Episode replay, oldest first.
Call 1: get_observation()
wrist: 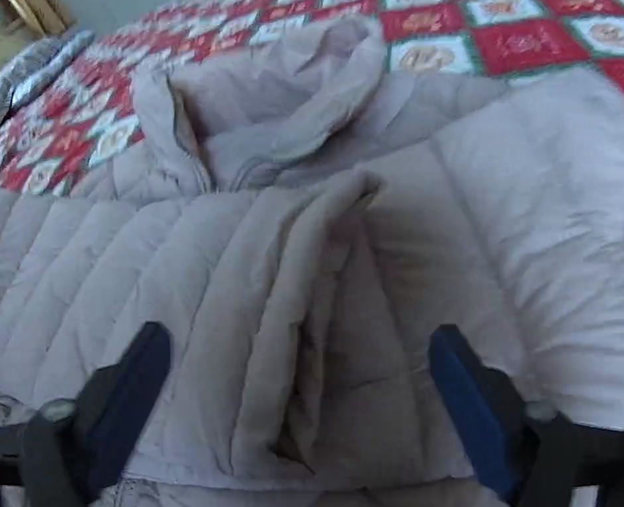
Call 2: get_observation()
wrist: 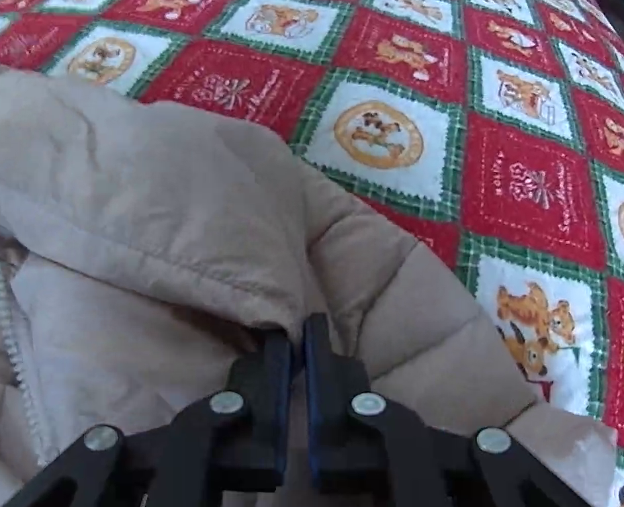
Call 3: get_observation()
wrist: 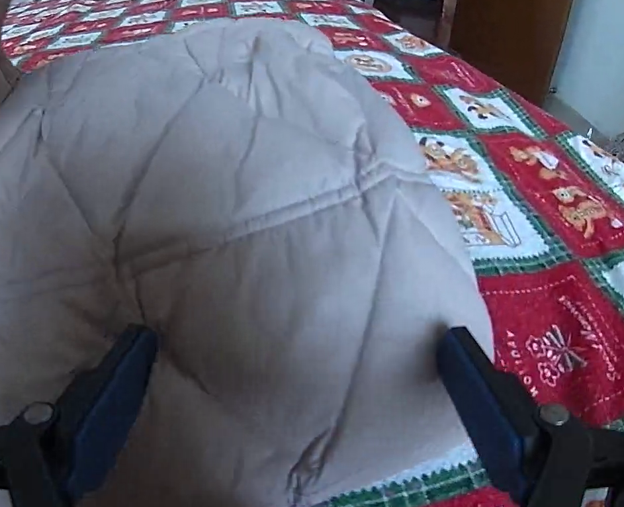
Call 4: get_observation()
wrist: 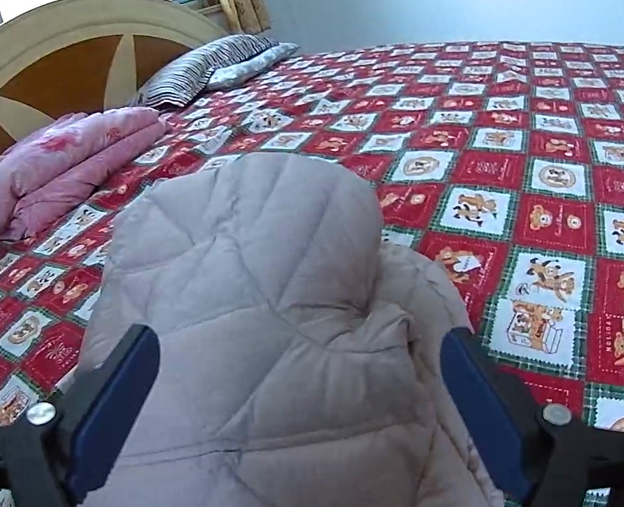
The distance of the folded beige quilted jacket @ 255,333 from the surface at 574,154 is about 508 millimetres.
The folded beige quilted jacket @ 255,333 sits 205 millimetres from the camera.
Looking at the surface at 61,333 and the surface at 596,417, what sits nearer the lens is the surface at 596,417.
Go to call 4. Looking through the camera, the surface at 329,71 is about 1172 millimetres away.
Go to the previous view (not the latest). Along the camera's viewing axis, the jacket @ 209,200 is 129 millimetres out.
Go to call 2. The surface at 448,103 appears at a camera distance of 235 millimetres.
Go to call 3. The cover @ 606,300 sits 177 millimetres from the camera.
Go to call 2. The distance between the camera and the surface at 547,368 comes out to 155 millimetres.
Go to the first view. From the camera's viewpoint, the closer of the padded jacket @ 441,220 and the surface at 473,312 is the surface at 473,312.
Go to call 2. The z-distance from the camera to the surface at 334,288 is 140 millimetres.
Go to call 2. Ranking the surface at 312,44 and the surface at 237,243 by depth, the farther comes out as the surface at 312,44.
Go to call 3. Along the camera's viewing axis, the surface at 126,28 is 495 millimetres out.
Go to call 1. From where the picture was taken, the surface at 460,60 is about 301 millimetres away.
